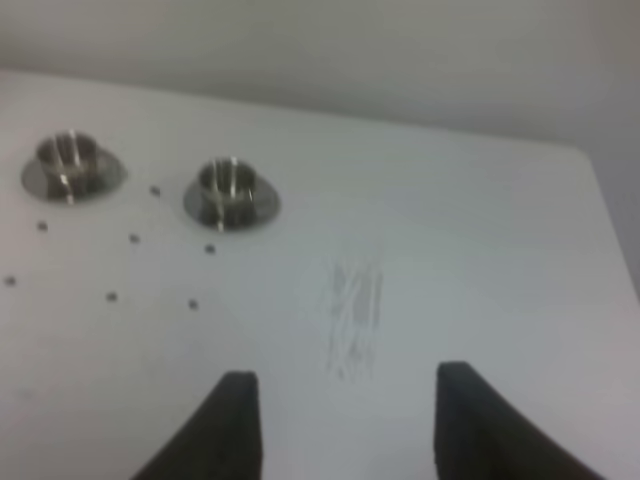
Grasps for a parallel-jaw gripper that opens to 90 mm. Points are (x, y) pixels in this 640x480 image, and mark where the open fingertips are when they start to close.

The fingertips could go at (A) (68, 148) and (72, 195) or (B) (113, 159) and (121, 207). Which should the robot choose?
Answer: A

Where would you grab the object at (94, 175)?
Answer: [[35, 179], [121, 155]]

